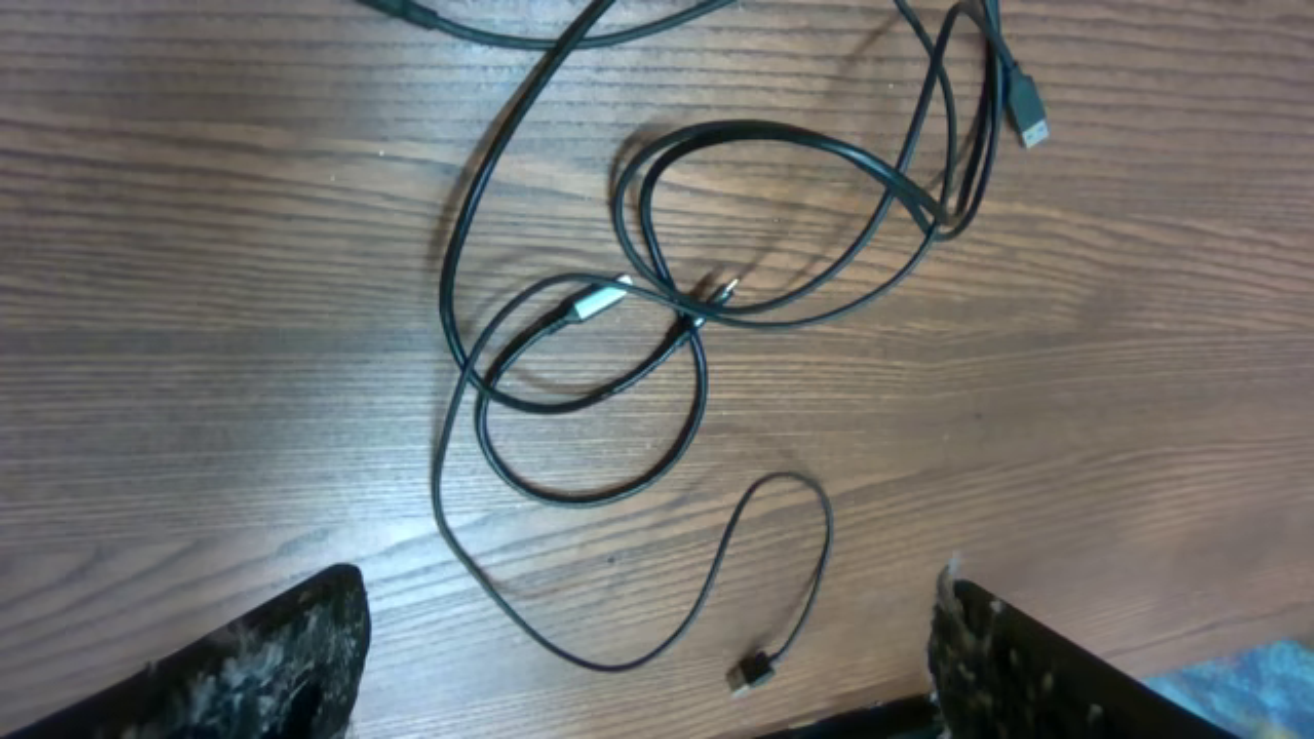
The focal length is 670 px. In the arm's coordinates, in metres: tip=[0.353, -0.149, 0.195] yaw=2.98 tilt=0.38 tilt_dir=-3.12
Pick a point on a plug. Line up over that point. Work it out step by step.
Plug: at (1023, 103)
Going straight down, the gripper lands at: (476, 274)
Gap right in the image: about 0.266 m
Gap up in the image: about 0.068 m
Image right, in the arm's axes = (cos(yaw), sin(yaw)) = (cos(2.98), sin(2.98)) = (-0.987, 0.161)
Image up, in the arm's axes = (-sin(yaw), cos(yaw)) = (-0.161, -0.987)
Move = gap right * image right + gap up * image up = 0.266 * (-0.987, 0.161) + 0.068 * (-0.161, -0.987) = (-0.273, -0.024) m
New position = tip + move = (0.353, -0.149) + (-0.273, -0.024) = (0.080, -0.173) m
Length of the move = sqrt((-0.273)^2 + (-0.024)^2) = 0.274 m
Lined up before the move (within 0.02 m)? 0.274 >= 0.02, so no
